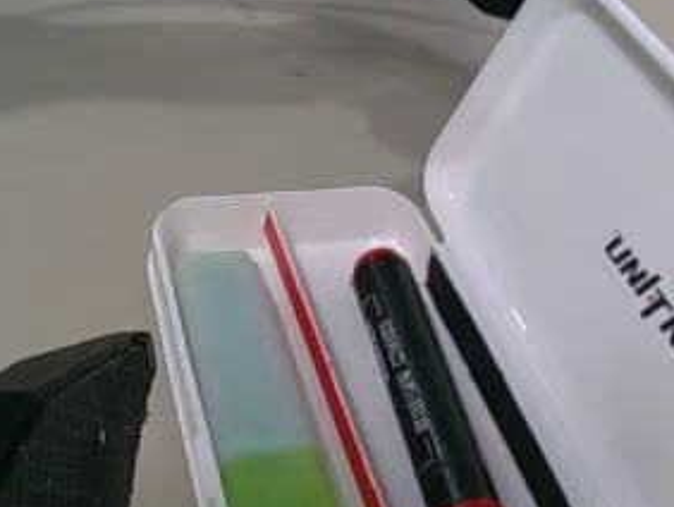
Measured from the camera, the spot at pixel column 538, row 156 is 27.5 centimeters away.
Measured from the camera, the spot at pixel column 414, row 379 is 26.1 centimeters away.
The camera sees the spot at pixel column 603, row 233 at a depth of 25.3 centimeters.
